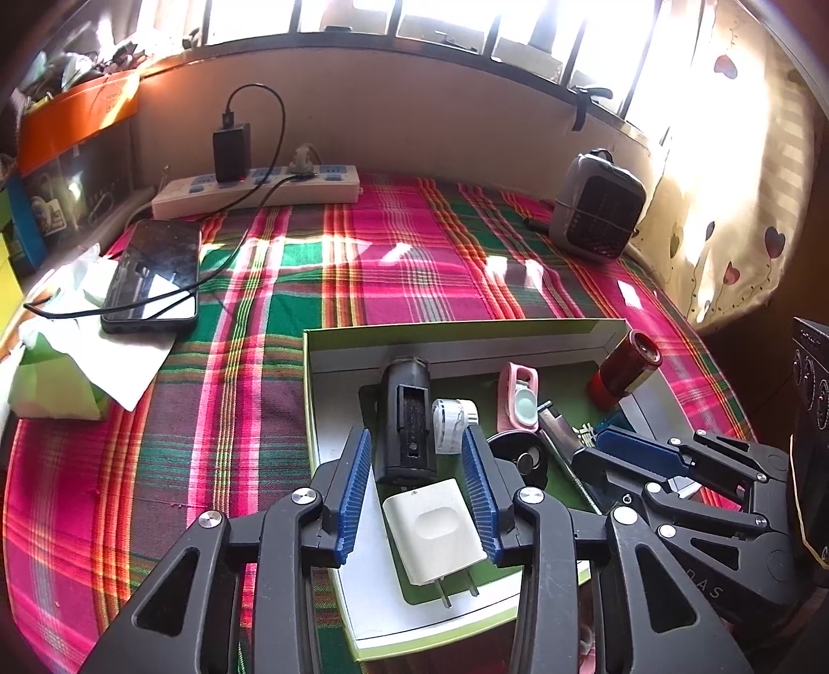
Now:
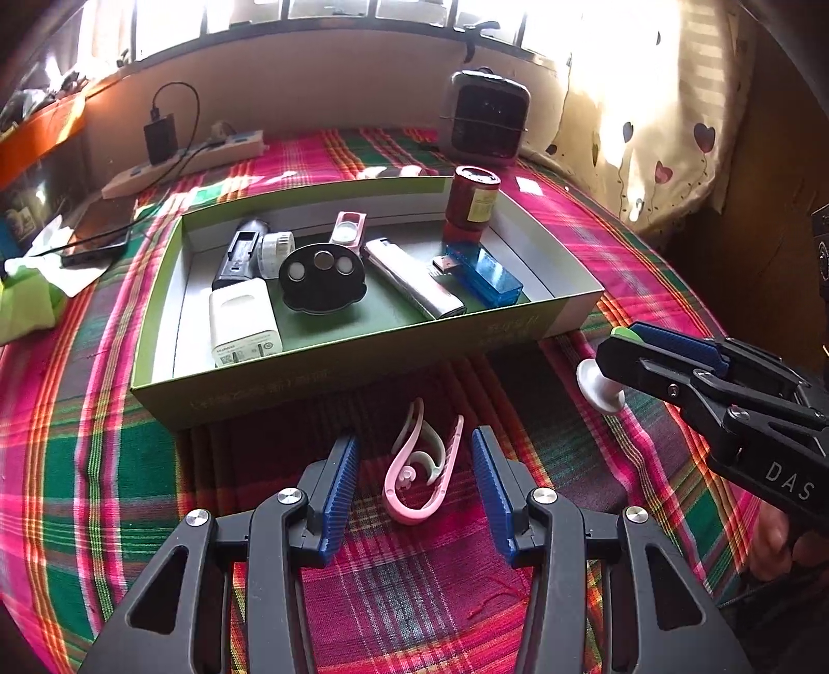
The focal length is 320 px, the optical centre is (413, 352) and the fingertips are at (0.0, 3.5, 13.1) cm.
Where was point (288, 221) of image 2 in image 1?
[438, 353]
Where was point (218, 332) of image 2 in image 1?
[419, 562]
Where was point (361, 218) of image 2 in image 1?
[532, 378]
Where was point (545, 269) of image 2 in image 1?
[662, 429]
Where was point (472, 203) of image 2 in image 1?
[636, 379]
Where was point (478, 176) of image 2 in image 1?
[650, 354]
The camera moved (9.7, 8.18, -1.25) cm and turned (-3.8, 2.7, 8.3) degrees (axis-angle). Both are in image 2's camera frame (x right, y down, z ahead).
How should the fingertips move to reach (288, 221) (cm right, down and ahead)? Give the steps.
Match in image 1: (438, 353)
Lens distortion: too large to triangulate
Estimated depth ≈ 20.4 cm
Right of the camera ≈ -9.0 cm
Down from the camera ≈ -9.4 cm
From the fingertips = (right, down, depth) - fingertips = (-9.0, -9.4, 20.4) - (0.0, 3.5, 13.1) = (-9.0, -12.9, 7.3) cm
Between the fingers? no
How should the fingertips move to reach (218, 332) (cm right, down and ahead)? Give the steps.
Match in image 1: (419, 562)
Lens distortion: too large to triangulate
Estimated depth ≈ 12.4 cm
Right of the camera ≈ -8.7 cm
Down from the camera ≈ -0.9 cm
From the fingertips = (right, down, depth) - fingertips = (-8.7, -0.9, 12.4) - (0.0, 3.5, 13.1) = (-8.7, -4.4, -0.7) cm
Between the fingers? no
